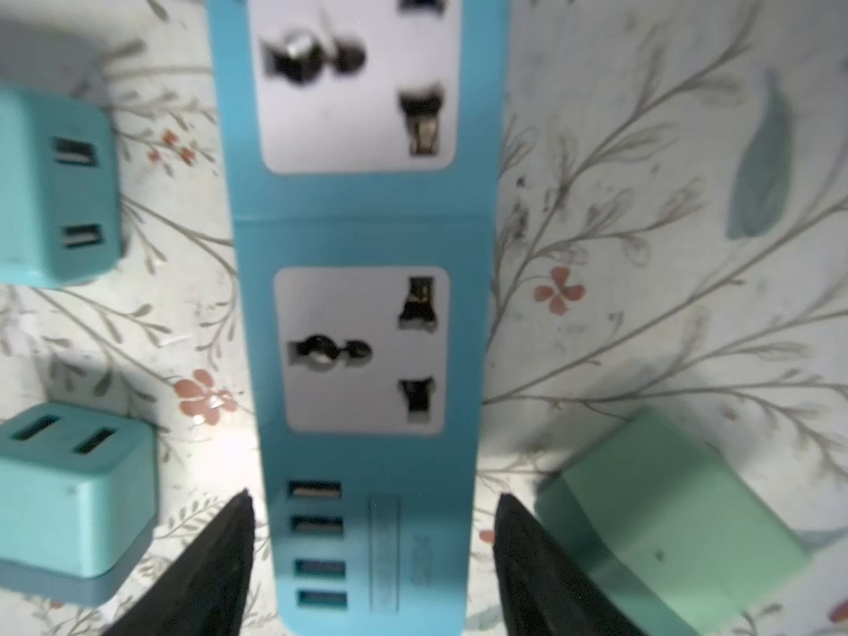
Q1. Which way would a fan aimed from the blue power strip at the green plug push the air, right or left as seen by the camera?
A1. right

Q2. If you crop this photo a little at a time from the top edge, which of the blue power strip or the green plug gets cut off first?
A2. the blue power strip

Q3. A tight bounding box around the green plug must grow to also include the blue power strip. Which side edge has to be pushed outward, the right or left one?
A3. left

